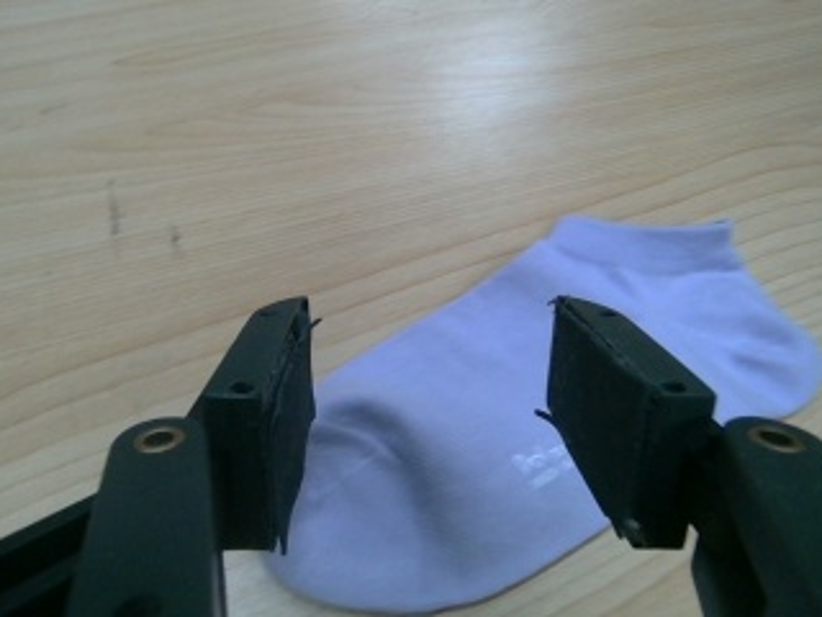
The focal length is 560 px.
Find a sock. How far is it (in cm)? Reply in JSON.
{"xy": [445, 505], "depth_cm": 14.7}
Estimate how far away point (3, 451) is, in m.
0.161
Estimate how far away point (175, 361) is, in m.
0.178
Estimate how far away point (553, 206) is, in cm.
22.1
